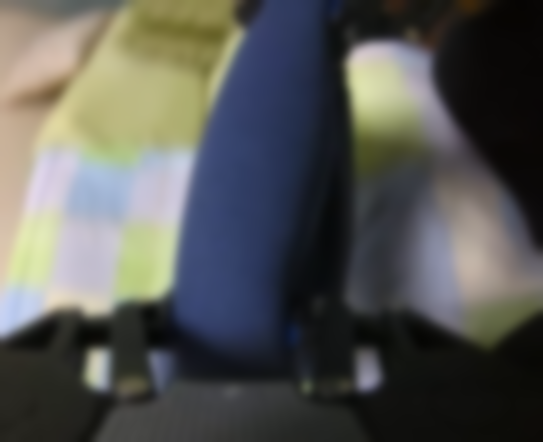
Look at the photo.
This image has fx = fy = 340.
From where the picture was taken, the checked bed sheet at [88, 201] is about 28.6 inches away.
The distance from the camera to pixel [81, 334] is 3.3 inches.
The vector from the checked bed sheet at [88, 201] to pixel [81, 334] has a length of 29.6 inches.
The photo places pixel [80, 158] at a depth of 29.7 inches.
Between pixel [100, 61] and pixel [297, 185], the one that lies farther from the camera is pixel [100, 61].
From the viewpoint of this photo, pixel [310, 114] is 4.2 inches away.
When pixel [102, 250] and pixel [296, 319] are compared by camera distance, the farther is pixel [102, 250].
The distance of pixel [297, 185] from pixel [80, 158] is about 32.5 inches.
